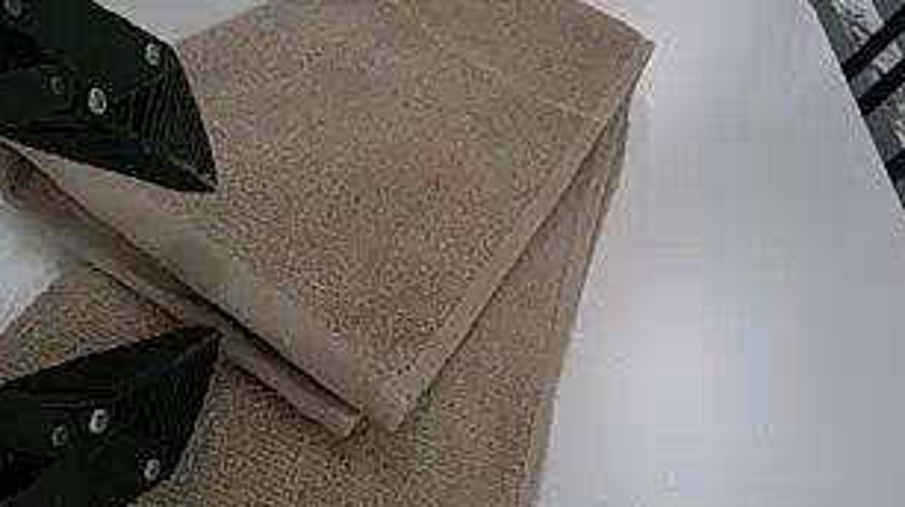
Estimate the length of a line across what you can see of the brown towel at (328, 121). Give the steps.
True span ≈ 16.8 cm
Edges: (206, 32), (516, 257)
Span in pixels = sqrt((516 - 206)^2 + (257 - 32)^2) = 383 px
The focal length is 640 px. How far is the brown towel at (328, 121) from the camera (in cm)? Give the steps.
Distance = focal length * true span / span in pixels = 640 * 16.8 / 383 = 28.1 cm
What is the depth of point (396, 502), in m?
0.190
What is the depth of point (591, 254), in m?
0.298
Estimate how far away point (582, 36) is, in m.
0.368
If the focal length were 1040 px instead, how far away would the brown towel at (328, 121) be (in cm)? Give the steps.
Distance = focal length * true span / span in pixels = 1040 * 16.8 / 383 = 45.6 cm
